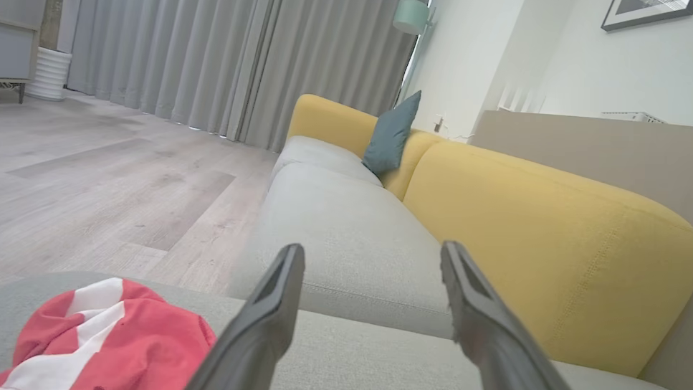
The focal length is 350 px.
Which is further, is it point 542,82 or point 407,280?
point 542,82

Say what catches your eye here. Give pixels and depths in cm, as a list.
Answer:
- yellow backrest [556,236]: 71.2 cm

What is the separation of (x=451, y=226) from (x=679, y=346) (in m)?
0.658

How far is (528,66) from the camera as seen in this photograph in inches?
72.59

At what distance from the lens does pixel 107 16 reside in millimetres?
3301

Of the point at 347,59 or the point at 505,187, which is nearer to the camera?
the point at 505,187

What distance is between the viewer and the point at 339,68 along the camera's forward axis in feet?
11.982

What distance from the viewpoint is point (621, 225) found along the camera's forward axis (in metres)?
0.620

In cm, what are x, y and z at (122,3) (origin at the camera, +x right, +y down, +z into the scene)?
(-198.2, -169.9, 329.2)

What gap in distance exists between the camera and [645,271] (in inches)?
24.34

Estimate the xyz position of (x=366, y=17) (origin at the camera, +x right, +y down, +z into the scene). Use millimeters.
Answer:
(206, -1745, 3575)

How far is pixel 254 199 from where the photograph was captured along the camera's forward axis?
205.5cm

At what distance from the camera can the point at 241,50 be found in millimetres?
3493

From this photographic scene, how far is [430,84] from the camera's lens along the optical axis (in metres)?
2.881

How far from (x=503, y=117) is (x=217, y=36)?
285.2cm

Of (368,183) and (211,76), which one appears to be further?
(211,76)

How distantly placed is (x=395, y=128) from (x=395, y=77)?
199.8 centimetres

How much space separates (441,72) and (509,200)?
2.034m
